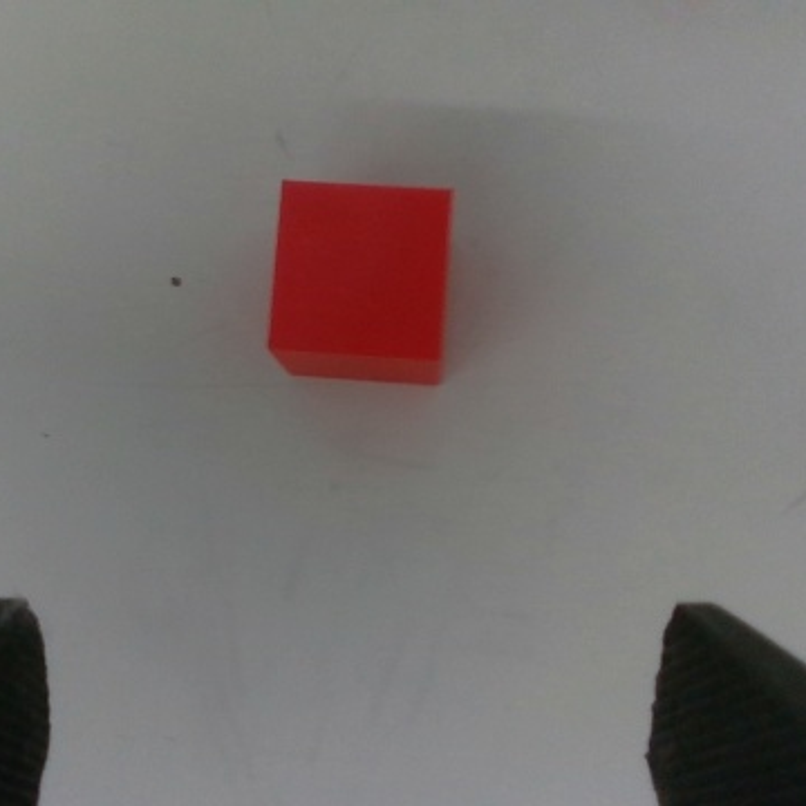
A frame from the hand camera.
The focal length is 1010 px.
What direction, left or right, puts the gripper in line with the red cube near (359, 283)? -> It's right for the red cube near (359, 283).
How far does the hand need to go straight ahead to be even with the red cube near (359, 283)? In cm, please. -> Something like 17.2 centimeters.
